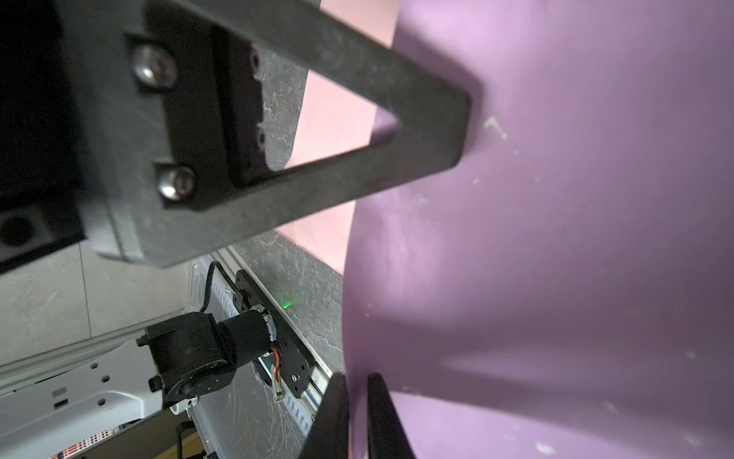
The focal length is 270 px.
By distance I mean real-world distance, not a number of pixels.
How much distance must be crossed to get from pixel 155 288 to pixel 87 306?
108 millimetres

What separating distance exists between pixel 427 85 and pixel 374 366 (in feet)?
0.404

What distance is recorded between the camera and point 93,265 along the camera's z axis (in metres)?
0.481

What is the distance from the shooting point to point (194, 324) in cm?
32.2

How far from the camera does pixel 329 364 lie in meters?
0.329

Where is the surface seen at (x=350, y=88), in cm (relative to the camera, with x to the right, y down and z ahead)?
(-0.4, -2.8, 5.8)

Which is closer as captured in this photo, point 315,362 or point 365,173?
point 365,173

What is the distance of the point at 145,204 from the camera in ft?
0.192

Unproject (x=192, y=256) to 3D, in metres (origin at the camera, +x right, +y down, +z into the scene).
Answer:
(-0.042, 0.006, 0.065)

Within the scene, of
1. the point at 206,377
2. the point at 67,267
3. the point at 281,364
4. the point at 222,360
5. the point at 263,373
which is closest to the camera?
the point at 206,377

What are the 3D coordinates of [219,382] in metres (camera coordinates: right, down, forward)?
(-0.175, 0.170, 0.320)

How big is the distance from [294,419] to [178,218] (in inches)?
16.54

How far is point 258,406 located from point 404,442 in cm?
50.0

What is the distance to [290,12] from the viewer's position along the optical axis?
5.1 cm

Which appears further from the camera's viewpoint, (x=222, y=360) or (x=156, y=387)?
(x=222, y=360)

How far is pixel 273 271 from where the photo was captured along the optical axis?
15.27 inches

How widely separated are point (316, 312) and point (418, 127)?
0.305 meters

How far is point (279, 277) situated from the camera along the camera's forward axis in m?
0.380

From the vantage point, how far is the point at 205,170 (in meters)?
0.067

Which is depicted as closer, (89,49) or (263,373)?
(89,49)

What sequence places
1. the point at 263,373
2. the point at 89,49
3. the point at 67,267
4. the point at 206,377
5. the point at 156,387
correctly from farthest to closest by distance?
the point at 67,267 > the point at 263,373 > the point at 206,377 > the point at 156,387 > the point at 89,49

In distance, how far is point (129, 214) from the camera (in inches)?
2.29

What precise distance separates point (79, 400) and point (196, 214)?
30.7 cm
